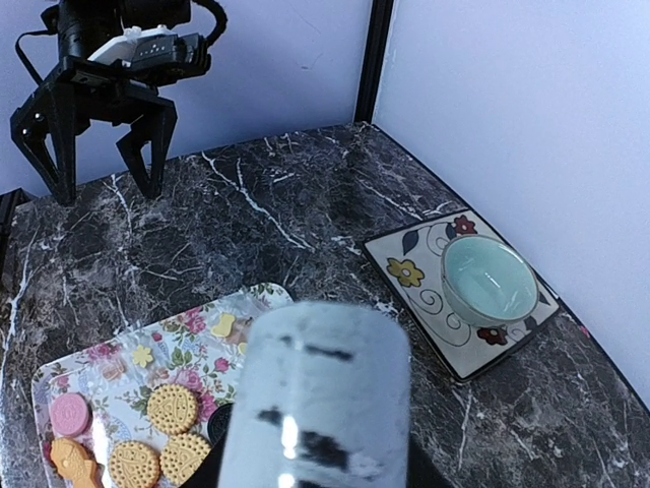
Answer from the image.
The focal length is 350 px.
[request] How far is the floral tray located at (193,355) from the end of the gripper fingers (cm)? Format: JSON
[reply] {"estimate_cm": 26.1}
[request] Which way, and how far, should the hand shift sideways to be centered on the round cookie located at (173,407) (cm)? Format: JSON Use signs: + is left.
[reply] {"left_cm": 12.7}
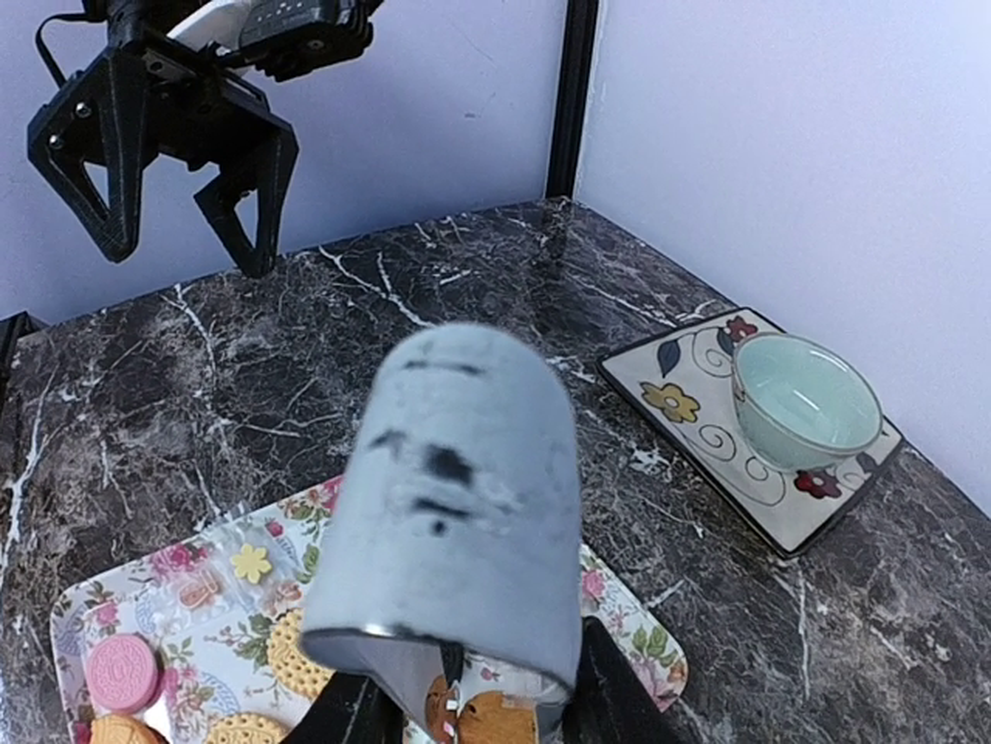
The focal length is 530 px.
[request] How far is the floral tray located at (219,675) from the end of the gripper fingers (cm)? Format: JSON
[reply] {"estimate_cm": 20.7}
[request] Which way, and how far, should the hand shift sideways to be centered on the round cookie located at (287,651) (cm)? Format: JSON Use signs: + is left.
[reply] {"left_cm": 9.5}
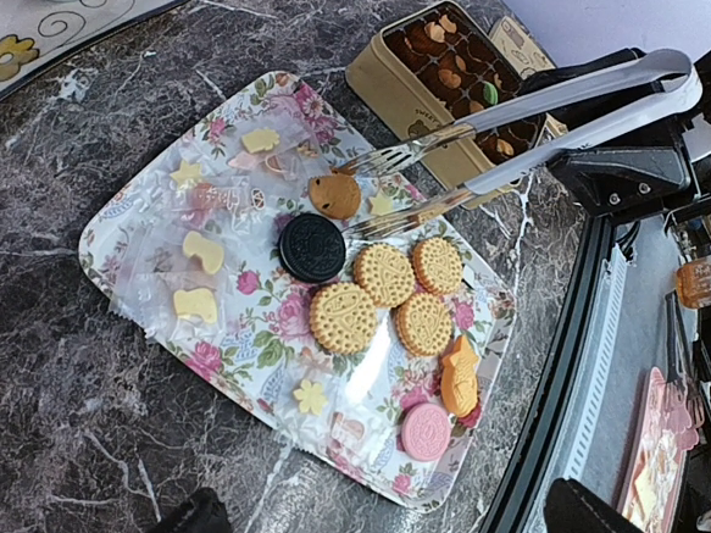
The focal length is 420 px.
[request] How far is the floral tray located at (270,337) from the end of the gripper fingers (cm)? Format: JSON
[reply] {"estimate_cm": 17.4}
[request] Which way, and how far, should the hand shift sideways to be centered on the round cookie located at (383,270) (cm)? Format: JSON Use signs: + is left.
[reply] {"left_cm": 0.1}
